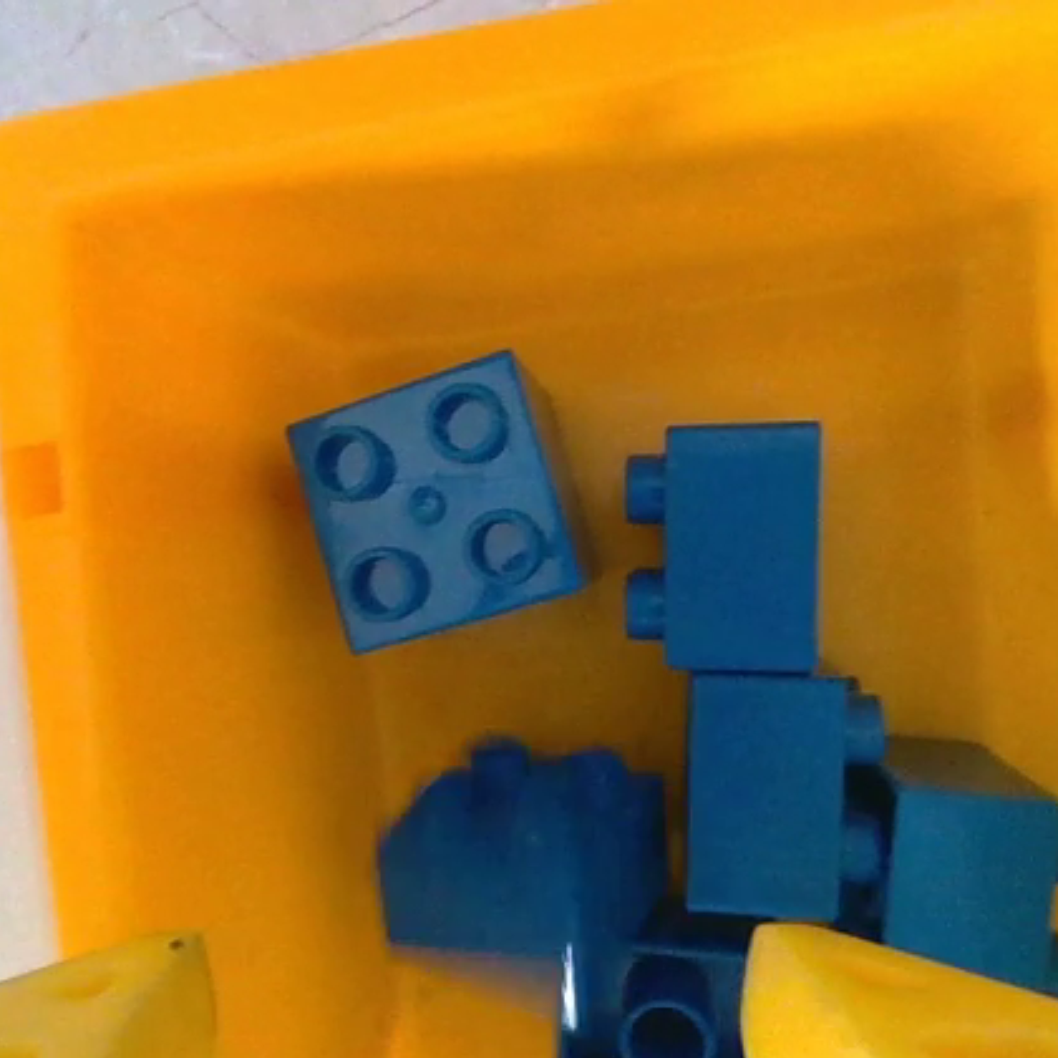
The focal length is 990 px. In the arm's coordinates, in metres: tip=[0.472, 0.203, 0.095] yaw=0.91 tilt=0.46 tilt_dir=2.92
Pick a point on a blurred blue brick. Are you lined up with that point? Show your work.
Blurred blue brick: at (522, 857)
Spot straight below the gripper: (538, 855)
Error right in the picture ≈ -0.002 m
Error up in the picture ≈ 0.000 m
Picture right, in the arm's axes = (cos(yaw), sin(yaw)) = (cos(0.91), sin(0.91)) = (0.614, 0.790)
Picture up, in the arm's axes = (-sin(yaw), cos(yaw)) = (-0.790, 0.614)
Move = error right × picture right + error up × picture up = -0.002 × (0.614, 0.790) + 0.000 × (-0.790, 0.614) = (-0.001, -0.002) m
Goal = tip + move = (0.472, 0.203) + (-0.001, -0.002) = (0.471, 0.201) m
Length of the move = √((-0.001)² + (-0.002)²) = 0.002 m
Lined up (within 0.02 m)? 0.002 < 0.02, so yes
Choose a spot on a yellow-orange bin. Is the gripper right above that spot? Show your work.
Yellow-orange bin: at (170, 505)
Spot straight below the gripper: (538, 855)
Error right in the picture ≈ -0.035 m
Error up in the picture ≈ 0.047 m
Picture right, in the arm's axes = (cos(yaw), sin(yaw)) = (cos(0.91), sin(0.91)) = (0.614, 0.790)
Picture up, in the arm's axes = (-sin(yaw), cos(yaw)) = (-0.790, 0.614)
Move = error right × picture right + error up × picture up = -0.035 × (0.614, 0.790) + 0.047 × (-0.790, 0.614) = (-0.059, 0.001) m
Goal = tip + move = (0.472, 0.203) + (-0.059, 0.001) = (0.413, 0.204) m
Length of the move = √((-0.059)² + 0.001²) = 0.059 m
Lined up (within 0.02 m)? 0.059 ≥ 0.02, so no
